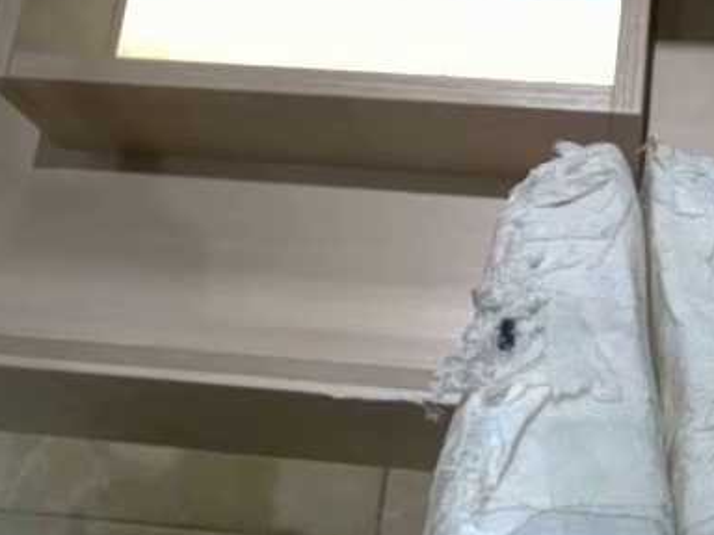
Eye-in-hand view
Between the point at (240,519) and the point at (633,4), the lens is nearest to the point at (633,4).
Relative to the camera, the point at (105,513) sits at a depth of 42.1 in.
The straight-line distance between the point at (240,519) and the point at (473,220) is 15.0 in.
The picture puts the point at (82,405) at a depth of 27.3 in.
The point at (558,4) and the point at (105,513) are 22.7 in apart.
The estimated depth of the point at (207,130) from the camera is 32.2 in.
